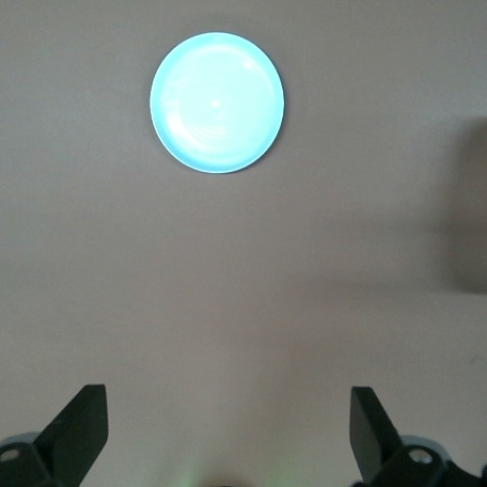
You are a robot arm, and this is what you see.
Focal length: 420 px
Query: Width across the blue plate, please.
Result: 185 mm
